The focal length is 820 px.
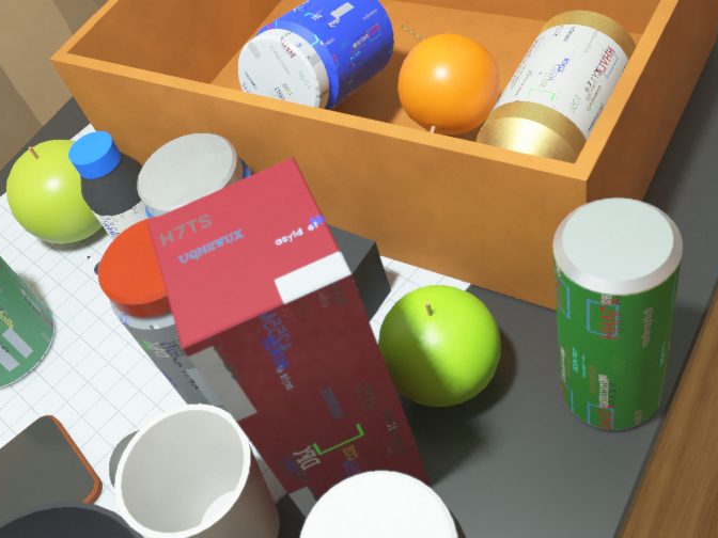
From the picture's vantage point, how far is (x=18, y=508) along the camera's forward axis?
48.0cm

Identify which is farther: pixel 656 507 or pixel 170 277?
pixel 656 507

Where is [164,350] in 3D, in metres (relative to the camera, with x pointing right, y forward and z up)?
(-0.099, 0.411, -0.041)

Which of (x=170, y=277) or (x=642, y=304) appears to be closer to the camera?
(x=170, y=277)

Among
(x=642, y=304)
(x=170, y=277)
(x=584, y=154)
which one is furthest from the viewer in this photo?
(x=584, y=154)

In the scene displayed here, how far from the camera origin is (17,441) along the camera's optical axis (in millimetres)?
510

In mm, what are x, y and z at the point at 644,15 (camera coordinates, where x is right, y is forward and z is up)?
(208, 603, 185)

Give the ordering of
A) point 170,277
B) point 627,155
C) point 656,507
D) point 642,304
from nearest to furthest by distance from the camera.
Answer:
1. point 170,277
2. point 642,304
3. point 627,155
4. point 656,507

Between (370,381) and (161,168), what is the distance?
8.60 inches

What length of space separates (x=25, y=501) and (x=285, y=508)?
6.33 inches

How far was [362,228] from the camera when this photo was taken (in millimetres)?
531

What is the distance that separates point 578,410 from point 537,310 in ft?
0.255

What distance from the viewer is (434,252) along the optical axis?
51.0cm

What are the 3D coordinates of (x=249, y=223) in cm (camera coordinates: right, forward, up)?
(-4.3, 31.9, 1.8)

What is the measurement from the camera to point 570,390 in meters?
0.432

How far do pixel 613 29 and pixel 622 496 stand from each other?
29.4 centimetres

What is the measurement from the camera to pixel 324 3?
1.771 ft

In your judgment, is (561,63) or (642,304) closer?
(642,304)

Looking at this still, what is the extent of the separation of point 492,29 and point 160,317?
398 mm

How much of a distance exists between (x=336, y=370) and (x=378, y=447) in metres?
0.076

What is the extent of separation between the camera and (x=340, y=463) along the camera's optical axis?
1.280 ft

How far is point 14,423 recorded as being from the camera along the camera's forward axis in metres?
0.529

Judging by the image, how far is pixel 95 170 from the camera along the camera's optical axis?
51.5cm
